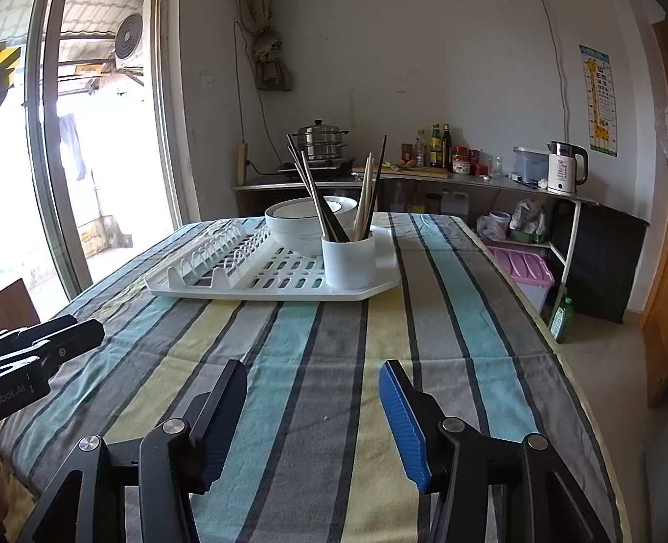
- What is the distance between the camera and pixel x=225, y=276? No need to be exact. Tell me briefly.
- The camera sees pixel x=225, y=276 at a depth of 39 cm.
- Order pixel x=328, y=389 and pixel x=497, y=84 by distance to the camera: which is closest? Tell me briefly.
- Comparing how far pixel x=328, y=389 and pixel x=497, y=84 are from the camera, the nearer is pixel x=328, y=389.
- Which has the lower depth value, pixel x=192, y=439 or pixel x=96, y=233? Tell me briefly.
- The nearer to the camera, of pixel x=192, y=439 and pixel x=96, y=233, is pixel x=192, y=439.
